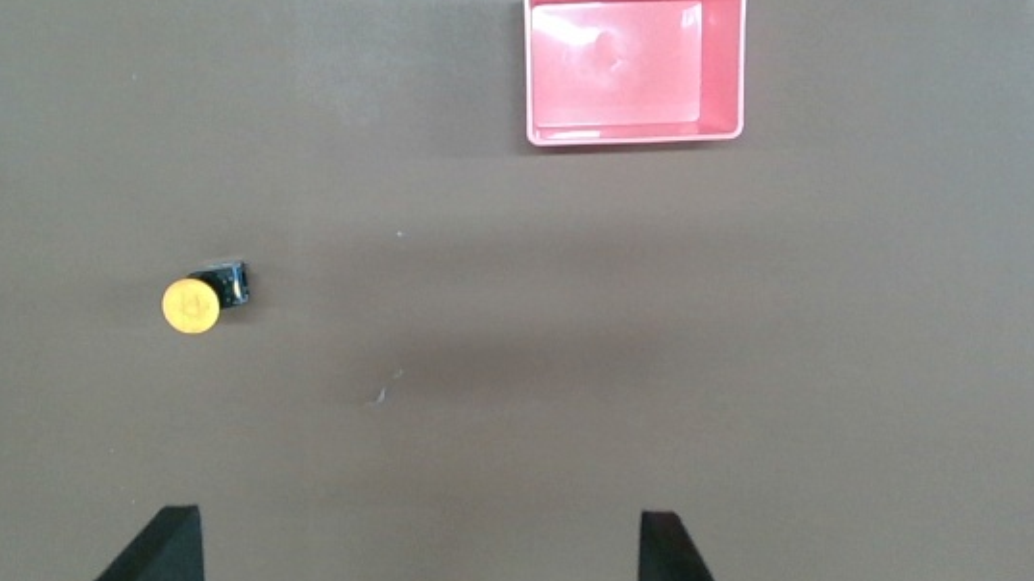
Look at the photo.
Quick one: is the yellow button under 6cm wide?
yes

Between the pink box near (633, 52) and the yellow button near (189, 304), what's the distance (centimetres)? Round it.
36cm

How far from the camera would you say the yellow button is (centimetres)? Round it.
51cm

